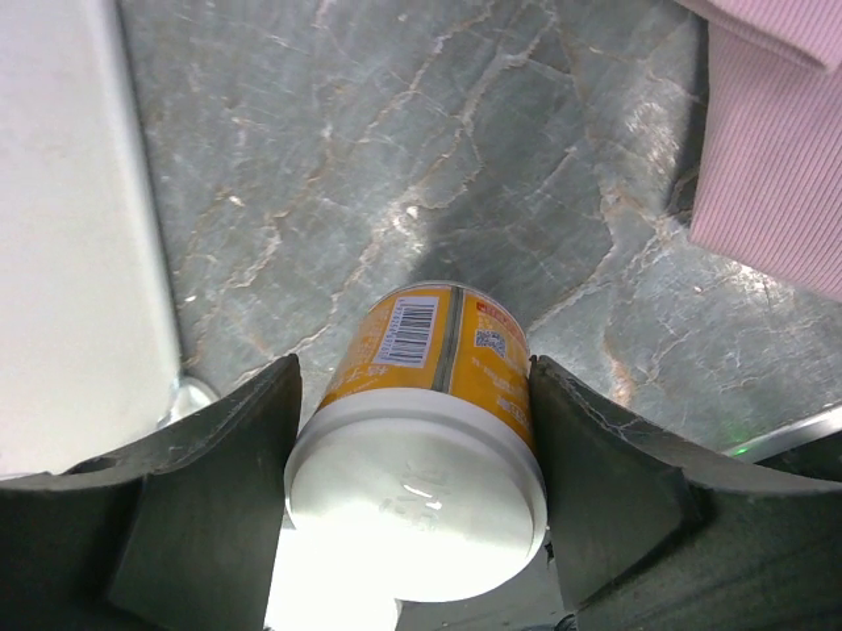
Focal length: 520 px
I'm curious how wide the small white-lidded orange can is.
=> Approx. 2.3 inches
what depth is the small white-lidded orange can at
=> Approx. 4.4 inches
